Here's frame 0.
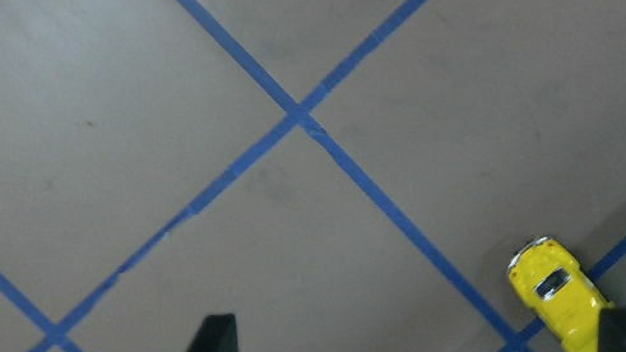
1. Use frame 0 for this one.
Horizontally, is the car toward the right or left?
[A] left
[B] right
[B] right
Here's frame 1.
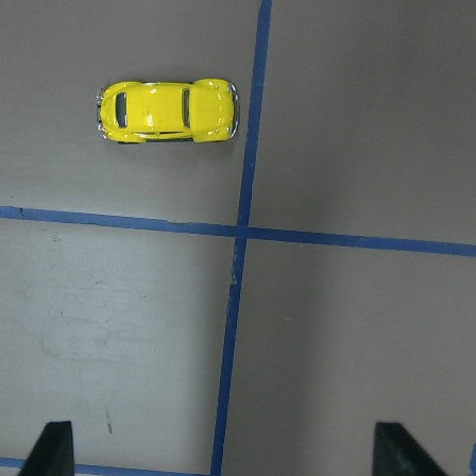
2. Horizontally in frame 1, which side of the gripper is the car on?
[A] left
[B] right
[A] left
